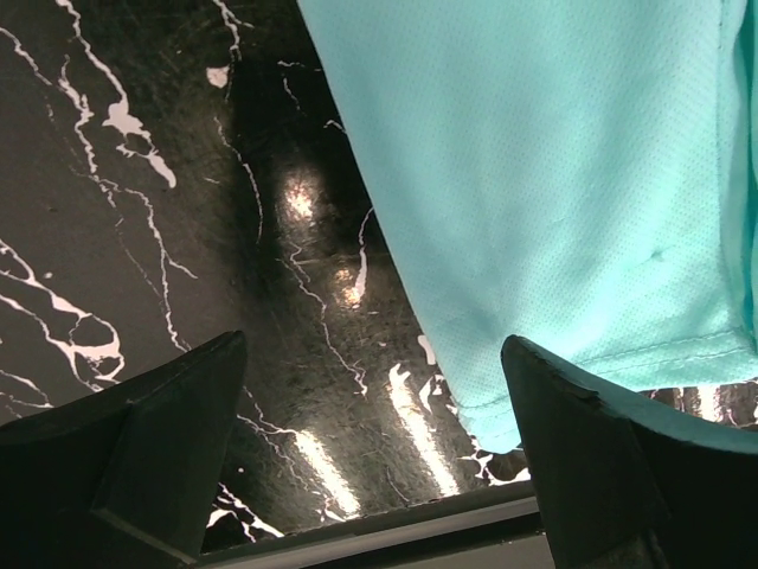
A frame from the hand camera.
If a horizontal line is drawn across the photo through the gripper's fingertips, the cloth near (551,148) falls above it.
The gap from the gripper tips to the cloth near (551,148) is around 7.9 cm.
